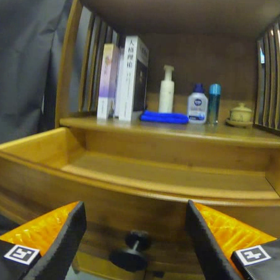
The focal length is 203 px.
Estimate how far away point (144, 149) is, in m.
0.500
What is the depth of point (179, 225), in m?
0.168
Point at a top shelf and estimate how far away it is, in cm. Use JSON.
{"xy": [185, 2], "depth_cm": 44.0}
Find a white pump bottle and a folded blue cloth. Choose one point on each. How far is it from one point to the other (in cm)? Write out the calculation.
White pump bottle: at (167, 89), depth ≈ 61.2 cm
Folded blue cloth: at (164, 117), depth ≈ 55.7 cm
Difference across the image ≈ 10.0 cm
Depth difference = 61.2 - 55.7 = 5.5 cm
Total distance = √(difference across the image² + depth difference²) = √(10.0² + 5.5²) = 11.4 cm
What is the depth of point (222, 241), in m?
0.088
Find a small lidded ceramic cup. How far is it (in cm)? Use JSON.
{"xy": [240, 114], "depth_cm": 56.1}
